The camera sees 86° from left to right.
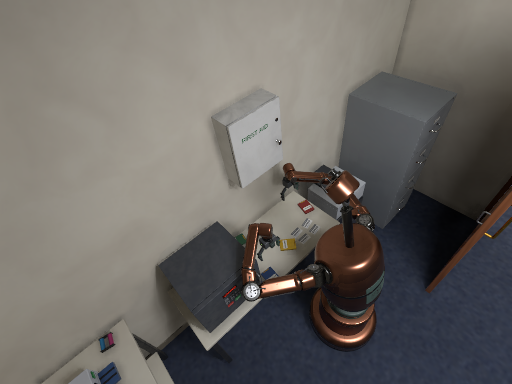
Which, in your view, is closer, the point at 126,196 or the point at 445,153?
the point at 126,196

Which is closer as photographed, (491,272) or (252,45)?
(252,45)

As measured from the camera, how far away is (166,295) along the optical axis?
2.004 meters

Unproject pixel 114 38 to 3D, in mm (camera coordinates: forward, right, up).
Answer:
(981, -506, 549)

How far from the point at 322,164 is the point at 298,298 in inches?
49.53

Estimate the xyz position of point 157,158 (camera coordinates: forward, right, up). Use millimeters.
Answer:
(1356, -487, 165)

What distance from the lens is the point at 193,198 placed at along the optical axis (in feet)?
5.483

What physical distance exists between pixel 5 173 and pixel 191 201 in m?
0.867

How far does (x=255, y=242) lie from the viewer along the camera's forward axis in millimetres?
1554

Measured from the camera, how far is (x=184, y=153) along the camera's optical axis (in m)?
1.451

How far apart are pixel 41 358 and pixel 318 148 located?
233.3 centimetres

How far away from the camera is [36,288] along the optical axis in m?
1.281

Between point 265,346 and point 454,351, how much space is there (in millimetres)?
1451

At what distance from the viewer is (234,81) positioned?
1428 mm

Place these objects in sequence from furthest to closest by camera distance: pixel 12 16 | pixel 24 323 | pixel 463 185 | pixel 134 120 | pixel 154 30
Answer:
pixel 463 185, pixel 24 323, pixel 134 120, pixel 154 30, pixel 12 16

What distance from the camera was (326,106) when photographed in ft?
6.995

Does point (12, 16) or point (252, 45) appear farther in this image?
point (252, 45)

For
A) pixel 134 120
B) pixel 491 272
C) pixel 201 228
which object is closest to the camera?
pixel 134 120

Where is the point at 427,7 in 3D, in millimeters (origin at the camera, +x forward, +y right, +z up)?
(2098, 1310, 1410)

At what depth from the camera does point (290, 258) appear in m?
2.007

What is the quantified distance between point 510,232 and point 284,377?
254.4cm

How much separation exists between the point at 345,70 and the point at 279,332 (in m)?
2.172

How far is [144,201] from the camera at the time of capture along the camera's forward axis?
4.717 feet
